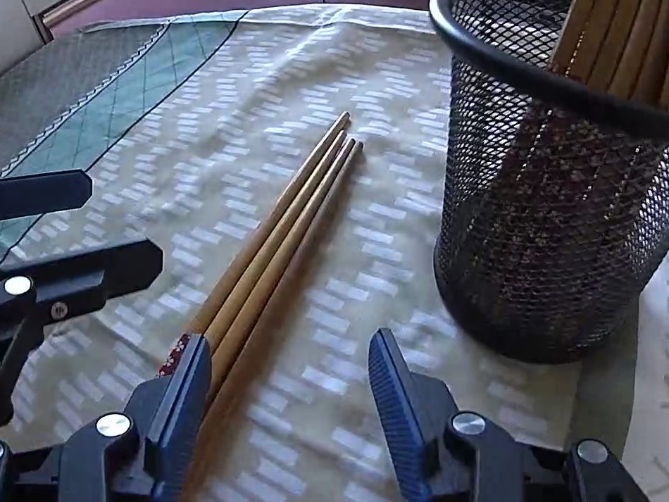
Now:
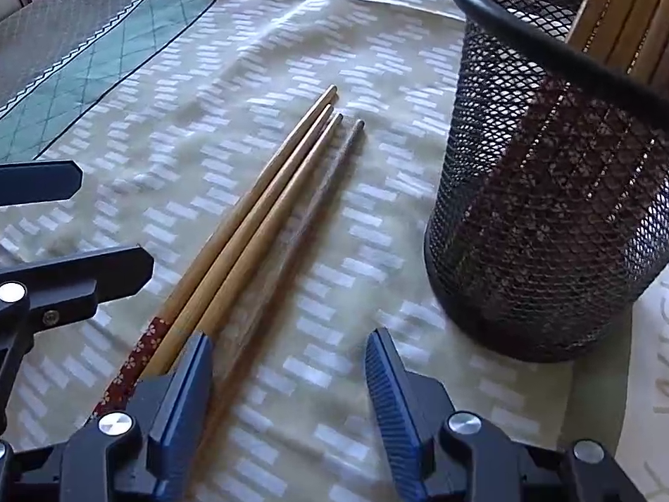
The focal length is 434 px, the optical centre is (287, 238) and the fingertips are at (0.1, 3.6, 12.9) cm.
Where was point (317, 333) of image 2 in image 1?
[333, 344]
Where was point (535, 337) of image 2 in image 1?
[541, 340]
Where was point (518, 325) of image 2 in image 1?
[523, 329]
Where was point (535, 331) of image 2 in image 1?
[540, 334]
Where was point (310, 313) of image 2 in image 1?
[326, 326]
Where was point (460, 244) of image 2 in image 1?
[466, 255]
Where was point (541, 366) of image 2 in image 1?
[550, 367]
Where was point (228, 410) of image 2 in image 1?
[251, 416]
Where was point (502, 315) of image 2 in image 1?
[507, 320]
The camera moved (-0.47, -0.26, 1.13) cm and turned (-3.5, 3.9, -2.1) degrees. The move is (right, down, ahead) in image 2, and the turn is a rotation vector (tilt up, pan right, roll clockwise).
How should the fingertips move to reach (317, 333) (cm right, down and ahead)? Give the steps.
In image 1: (333, 344)
Lens distortion: small
With the camera's turn undone = (333, 344) rotated by (3.5, -3.9, 2.1) degrees = (300, 317)
Shift in x = 300 - 317 = -17 px
Pixels from centre = 300 - 287 = 13 px
Depth = (focal length * move right - pixels from centre * move ahead) / shift = (434 * (-0.47) - 13 * 1.13) / (-17) = (-203.98 - 14.69) / (-17) = -218.67 / (-17) = 12.9 cm
Right of the camera = (x - centre x) * depth / focal length = (317 - 287) * 12.9 / 434 = 0.9 cm
Down from the camera = (y - centre y) * depth / focal length = (333 - 238) * 12.9 / 434 = 2.8 cm
From the fingertips = (right, down, depth) - fingertips = (0.9, 2.8, 12.9) - (0.1, 3.6, 12.9) = (0.8, -0.8, 0.0) cm
If I closed now, would that point be between the fingertips? yes
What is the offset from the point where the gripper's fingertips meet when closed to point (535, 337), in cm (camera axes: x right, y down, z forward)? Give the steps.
In image 1: (541, 340)
Lens distortion: large, but it mostly cancels out here
With the camera's turn undone = (541, 340) rotated by (3.5, -3.9, 2.1) degrees = (497, 318)
Shift in x = 497 - 535 = -38 px
Pixels from centre = 497 - 287 = 210 px
Depth = (focal length * move right - pixels from centre * move ahead) / shift = (434 * (-0.47) - 210 * 1.13) / (-38) = (-203.98 - 237.3) / (-38) = -441.28 / (-38) = 11.6 cm
Right of the camera ~ 7.7 cm
Down from the camera ~ 3.1 cm
From the fingertips = (right, down, depth) - fingertips = (7.7, 3.1, 11.6) - (0.1, 3.6, 12.9) = (7.6, -0.5, -1.3) cm
If I closed now, would that point be between the fingertips? no
